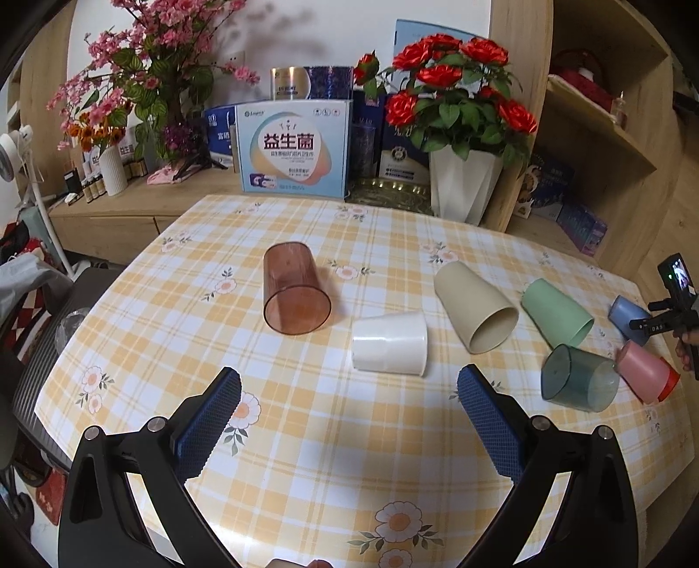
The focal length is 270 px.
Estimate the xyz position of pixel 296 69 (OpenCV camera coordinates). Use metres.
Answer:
(-0.129, -0.557, 0.500)

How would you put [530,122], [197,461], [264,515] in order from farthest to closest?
[530,122] > [264,515] > [197,461]

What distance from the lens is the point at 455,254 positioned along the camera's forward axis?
434 mm

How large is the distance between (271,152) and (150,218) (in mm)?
416

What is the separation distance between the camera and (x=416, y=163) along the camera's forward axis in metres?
0.700

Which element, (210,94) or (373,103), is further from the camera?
(210,94)

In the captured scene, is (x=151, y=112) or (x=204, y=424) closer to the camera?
(x=204, y=424)

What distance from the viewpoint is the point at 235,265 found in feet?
1.225

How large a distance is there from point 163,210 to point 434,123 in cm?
69.7

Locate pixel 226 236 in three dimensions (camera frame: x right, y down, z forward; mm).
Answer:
(-211, -95, 430)

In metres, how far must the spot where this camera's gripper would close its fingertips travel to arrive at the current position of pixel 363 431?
0.127

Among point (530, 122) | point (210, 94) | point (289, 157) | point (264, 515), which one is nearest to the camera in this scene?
point (264, 515)

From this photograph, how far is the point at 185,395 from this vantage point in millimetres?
221

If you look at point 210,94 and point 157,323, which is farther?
point 210,94

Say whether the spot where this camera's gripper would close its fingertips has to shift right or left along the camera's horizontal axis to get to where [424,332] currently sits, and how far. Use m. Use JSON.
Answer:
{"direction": "right", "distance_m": 0.067}

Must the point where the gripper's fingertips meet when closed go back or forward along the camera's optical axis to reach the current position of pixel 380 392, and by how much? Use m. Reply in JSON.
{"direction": "forward", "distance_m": 0.116}

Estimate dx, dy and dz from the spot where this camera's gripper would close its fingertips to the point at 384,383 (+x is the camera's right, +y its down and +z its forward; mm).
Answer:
(37, 58, 124)

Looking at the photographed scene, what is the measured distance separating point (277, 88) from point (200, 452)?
76.3cm

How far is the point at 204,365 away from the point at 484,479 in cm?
30.2

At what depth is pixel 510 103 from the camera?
302mm

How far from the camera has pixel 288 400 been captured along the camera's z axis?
0.234 metres

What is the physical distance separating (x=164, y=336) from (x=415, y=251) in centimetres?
38.7

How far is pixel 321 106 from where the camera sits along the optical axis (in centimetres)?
47.7

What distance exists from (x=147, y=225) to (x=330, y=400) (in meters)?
0.767

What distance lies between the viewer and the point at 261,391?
238mm

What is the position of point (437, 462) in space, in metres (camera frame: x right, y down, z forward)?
(0.080, 0.153, 0.194)

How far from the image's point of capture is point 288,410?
227 millimetres
